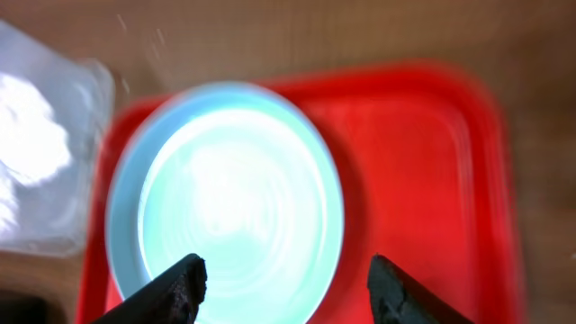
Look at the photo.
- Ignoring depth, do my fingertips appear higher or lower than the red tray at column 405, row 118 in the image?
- In the image, the fingertips appear lower than the red tray at column 405, row 118.
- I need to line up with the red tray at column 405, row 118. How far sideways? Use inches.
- Close to 3.0 inches right.
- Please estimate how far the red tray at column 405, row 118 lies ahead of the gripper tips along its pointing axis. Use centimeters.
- Still 10.9 centimeters.
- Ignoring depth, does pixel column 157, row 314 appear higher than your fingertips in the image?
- No.
